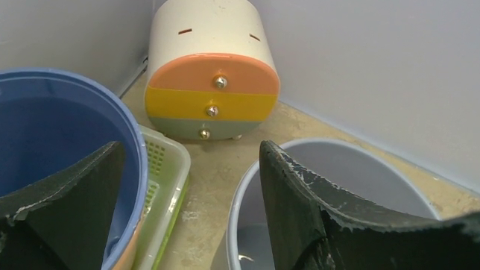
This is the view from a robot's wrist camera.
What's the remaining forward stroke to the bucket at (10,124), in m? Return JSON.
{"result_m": 0.14}
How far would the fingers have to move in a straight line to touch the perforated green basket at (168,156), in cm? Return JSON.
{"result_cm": 40}
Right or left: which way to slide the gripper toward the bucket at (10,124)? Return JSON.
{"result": "left"}
